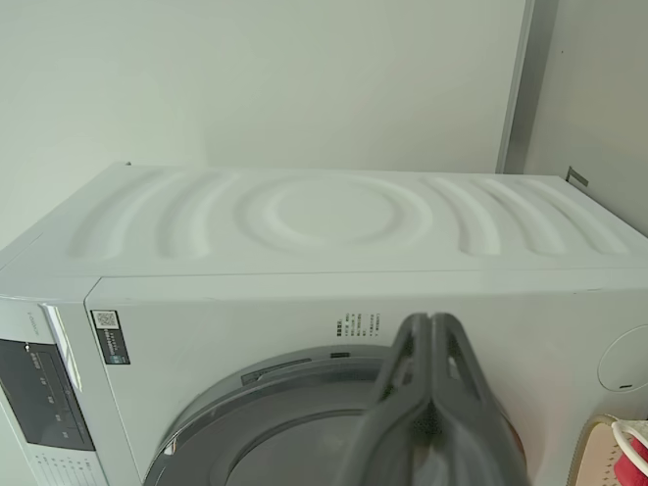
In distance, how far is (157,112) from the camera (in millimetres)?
800

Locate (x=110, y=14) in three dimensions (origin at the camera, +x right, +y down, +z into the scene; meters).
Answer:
(-0.276, -0.296, 0.746)

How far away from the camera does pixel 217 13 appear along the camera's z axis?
0.74 meters

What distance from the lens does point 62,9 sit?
2.419ft

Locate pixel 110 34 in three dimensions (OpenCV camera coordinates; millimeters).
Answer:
(-280, -273, 754)

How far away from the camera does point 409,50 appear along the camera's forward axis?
2.466 ft

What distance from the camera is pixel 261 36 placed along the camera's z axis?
0.75 m

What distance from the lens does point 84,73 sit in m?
0.77

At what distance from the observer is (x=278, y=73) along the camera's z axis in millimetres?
764

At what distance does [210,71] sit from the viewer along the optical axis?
0.77m

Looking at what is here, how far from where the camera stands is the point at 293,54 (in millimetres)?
753
